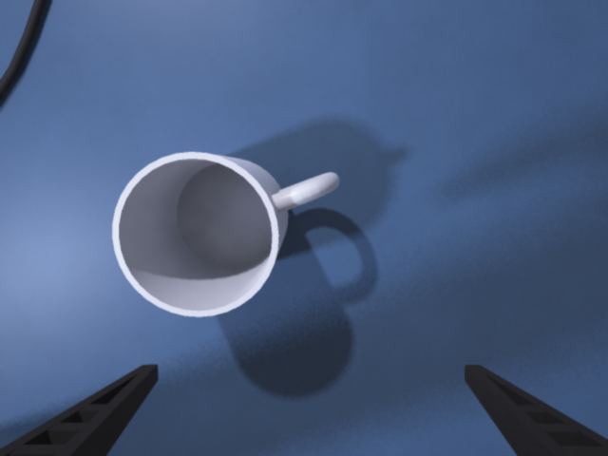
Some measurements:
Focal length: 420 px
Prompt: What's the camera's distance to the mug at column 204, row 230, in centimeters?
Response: 29.6 centimeters

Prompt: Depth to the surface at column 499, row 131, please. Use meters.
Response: 0.288 meters

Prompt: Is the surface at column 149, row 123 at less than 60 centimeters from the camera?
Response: Yes

